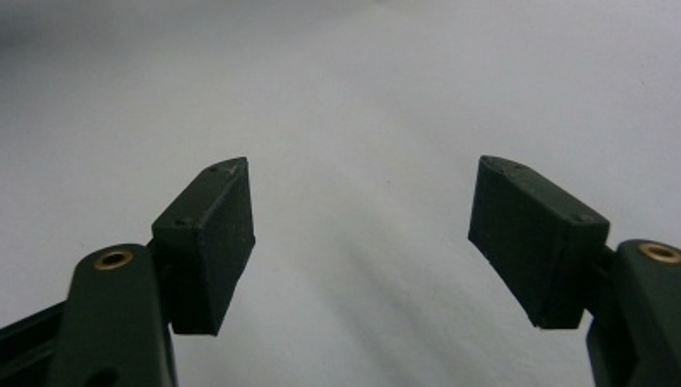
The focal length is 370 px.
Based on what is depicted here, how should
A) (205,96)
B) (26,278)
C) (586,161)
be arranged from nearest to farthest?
(26,278)
(586,161)
(205,96)

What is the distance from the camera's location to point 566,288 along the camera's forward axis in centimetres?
7.7

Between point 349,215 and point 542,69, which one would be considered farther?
point 542,69

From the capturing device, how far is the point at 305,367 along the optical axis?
0.462 ft

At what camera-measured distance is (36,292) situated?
6.33 inches

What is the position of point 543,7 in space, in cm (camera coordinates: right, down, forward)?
(13.8, -12.6, 24.9)

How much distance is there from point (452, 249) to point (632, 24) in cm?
20.5

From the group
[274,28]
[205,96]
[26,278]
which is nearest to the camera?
[26,278]

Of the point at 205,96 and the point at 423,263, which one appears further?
the point at 205,96

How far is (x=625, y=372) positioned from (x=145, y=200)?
0.625ft

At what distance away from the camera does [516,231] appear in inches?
3.43

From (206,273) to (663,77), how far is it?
26.5 cm

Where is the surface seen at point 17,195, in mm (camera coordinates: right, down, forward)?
(-167, 1, 188)

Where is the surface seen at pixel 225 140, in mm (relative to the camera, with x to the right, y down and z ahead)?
(-62, -29, 200)

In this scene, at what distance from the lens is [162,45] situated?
24.5cm

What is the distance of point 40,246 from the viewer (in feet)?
0.566

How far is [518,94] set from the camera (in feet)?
0.687

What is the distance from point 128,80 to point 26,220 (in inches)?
3.93

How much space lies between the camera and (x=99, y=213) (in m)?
0.180

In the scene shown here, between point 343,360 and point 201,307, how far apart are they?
0.273 ft

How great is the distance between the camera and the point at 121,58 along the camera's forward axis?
9.46 inches

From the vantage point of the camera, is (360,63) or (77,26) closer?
(360,63)

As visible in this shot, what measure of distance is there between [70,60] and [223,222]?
0.789 feet
